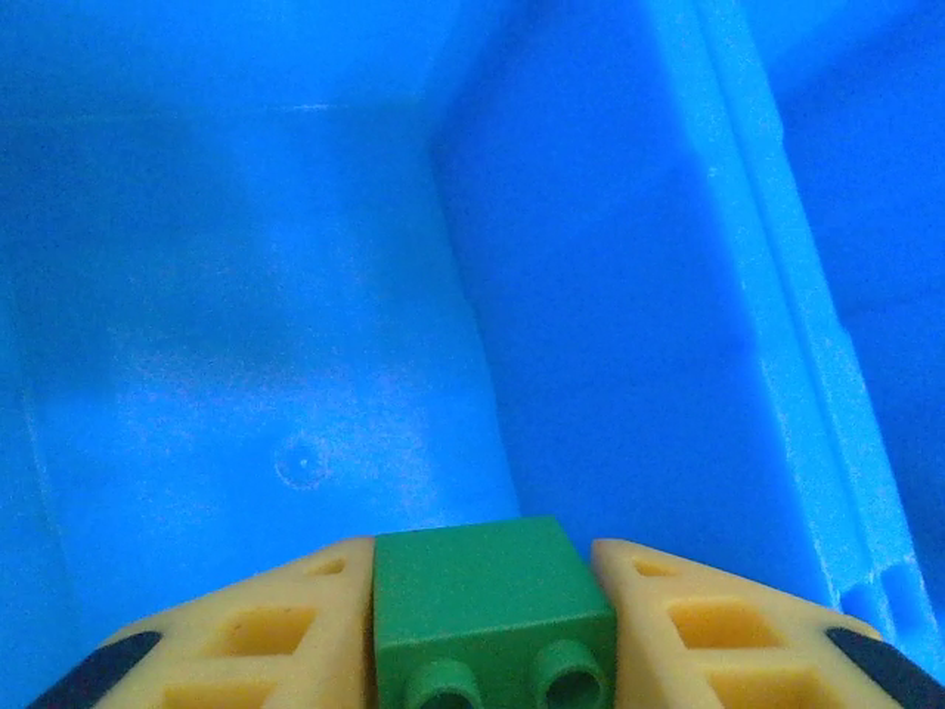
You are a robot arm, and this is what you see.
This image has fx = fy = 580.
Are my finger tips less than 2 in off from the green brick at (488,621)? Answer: Yep.
